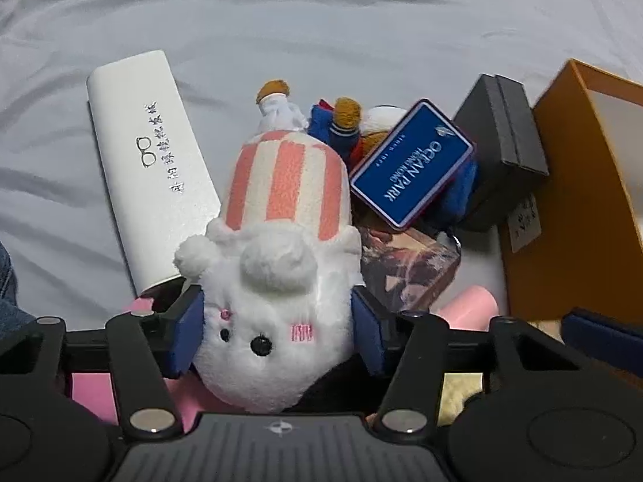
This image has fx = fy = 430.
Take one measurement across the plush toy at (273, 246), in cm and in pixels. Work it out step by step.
Real size ~ 6.9 cm
Endpoints: (176, 265), (356, 231)
Apparent size = sqrt((356 - 176)**2 + (265 - 231)**2) = 183 px
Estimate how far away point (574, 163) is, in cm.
19.3
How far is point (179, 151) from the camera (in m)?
0.242
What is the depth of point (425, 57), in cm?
34.9
